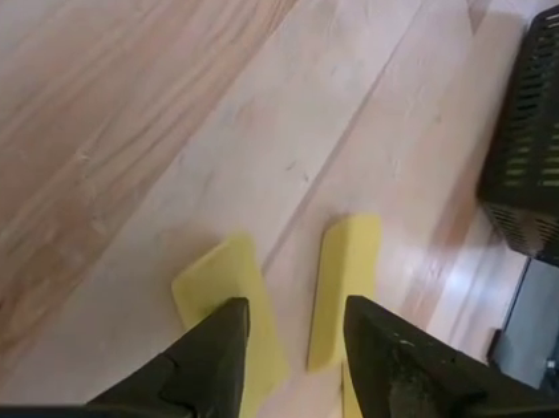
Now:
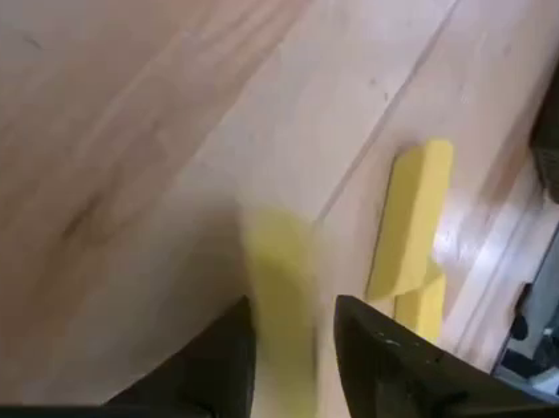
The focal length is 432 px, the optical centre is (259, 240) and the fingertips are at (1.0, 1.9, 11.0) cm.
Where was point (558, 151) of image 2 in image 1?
[503, 206]
